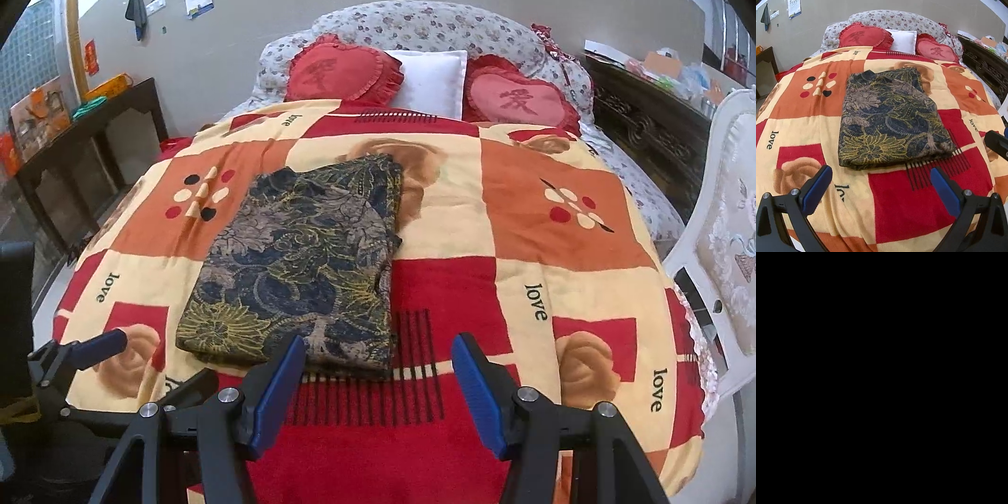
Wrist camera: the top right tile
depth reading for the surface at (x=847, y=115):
23.1 cm.
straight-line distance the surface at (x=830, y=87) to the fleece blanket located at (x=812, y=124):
13.9 cm.
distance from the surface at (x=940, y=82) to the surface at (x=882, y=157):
34.4 cm.
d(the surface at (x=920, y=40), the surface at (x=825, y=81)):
89.2 cm.
